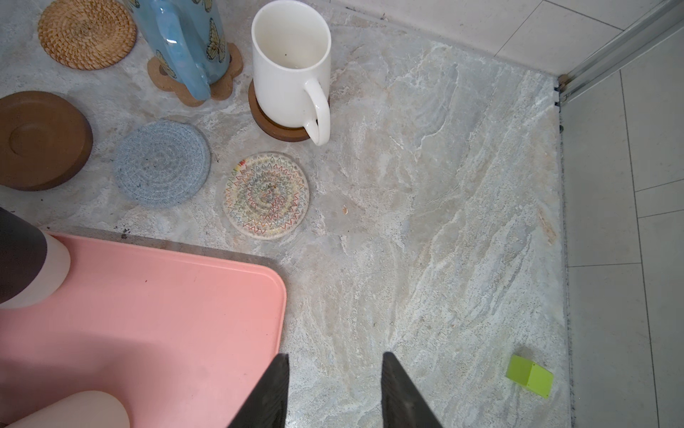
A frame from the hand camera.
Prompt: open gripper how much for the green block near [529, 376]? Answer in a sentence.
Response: It's about 3.1 cm across.

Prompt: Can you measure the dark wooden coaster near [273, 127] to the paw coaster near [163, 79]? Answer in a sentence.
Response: My estimate is 15.2 cm.

